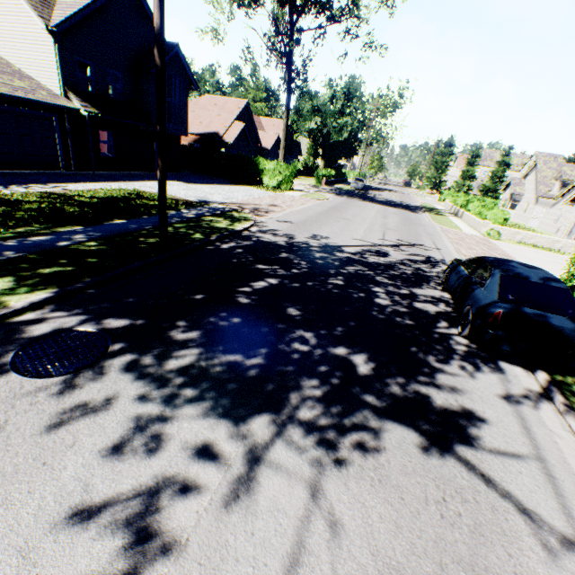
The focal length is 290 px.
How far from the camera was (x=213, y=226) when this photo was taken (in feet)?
36.6

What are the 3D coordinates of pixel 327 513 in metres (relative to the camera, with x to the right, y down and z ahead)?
(0.39, 2.21, 2.81)

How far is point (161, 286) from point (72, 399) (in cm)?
326

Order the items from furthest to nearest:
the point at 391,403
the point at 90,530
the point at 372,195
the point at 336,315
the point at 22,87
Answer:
the point at 372,195, the point at 22,87, the point at 336,315, the point at 391,403, the point at 90,530

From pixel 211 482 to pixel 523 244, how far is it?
83.5 feet

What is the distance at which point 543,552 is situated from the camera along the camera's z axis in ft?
9.27

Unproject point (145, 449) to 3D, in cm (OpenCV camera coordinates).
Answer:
(-153, 174, 309)

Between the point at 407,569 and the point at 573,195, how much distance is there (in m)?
36.3

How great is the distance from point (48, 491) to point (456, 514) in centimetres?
400

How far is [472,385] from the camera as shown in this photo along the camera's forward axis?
501 centimetres

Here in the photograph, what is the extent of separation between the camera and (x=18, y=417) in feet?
10.5

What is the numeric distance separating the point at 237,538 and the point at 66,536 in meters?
1.38

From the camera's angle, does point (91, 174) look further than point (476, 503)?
Yes

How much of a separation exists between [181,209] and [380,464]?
12446 mm

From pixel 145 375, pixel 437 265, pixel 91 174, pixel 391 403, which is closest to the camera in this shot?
pixel 145 375

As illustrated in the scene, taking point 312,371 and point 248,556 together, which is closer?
point 248,556

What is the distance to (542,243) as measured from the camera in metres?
20.8

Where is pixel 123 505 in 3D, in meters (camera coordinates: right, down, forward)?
(-1.49, 1.97, 2.61)

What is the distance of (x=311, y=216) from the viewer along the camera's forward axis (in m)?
17.1

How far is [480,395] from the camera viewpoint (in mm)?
4805

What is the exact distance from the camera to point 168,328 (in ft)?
16.7

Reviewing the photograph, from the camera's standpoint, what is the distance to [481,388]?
16.4ft

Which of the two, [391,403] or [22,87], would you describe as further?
[22,87]
